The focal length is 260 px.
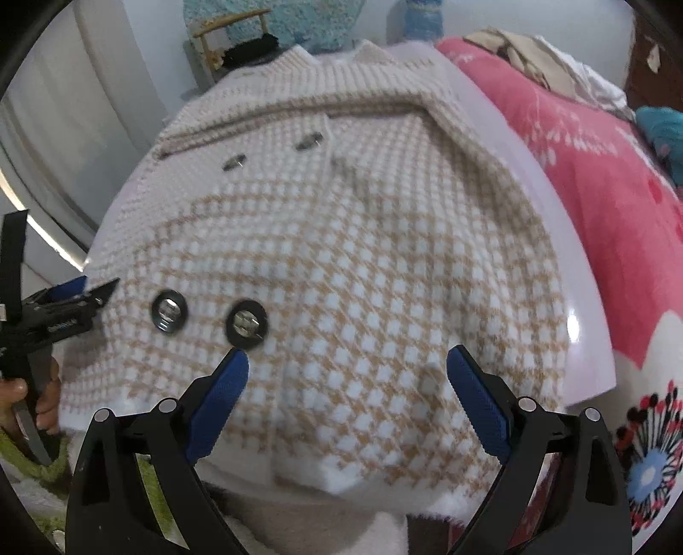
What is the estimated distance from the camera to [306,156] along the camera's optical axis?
0.206 m

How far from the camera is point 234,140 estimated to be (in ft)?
0.871

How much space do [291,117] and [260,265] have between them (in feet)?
0.705

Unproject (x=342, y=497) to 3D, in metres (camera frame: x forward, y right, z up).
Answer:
(0.104, -0.003, -0.112)

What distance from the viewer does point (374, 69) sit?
0.984ft

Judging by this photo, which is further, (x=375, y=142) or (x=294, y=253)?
(x=375, y=142)

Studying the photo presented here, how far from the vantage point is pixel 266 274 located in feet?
0.476

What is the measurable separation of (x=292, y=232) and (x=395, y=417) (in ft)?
0.394

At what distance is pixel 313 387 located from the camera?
0.396ft

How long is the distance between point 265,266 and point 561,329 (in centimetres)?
17.5

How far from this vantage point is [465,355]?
0.329ft

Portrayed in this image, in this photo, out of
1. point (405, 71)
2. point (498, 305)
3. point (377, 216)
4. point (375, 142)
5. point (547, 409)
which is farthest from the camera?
point (405, 71)

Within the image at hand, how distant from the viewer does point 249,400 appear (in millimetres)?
121

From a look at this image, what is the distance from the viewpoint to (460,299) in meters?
0.140

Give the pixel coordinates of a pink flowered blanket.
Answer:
(567, 141)

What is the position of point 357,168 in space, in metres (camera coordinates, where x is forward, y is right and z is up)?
(0.193, 0.007, 0.089)

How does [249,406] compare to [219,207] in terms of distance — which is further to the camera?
[219,207]

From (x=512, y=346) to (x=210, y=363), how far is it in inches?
6.66
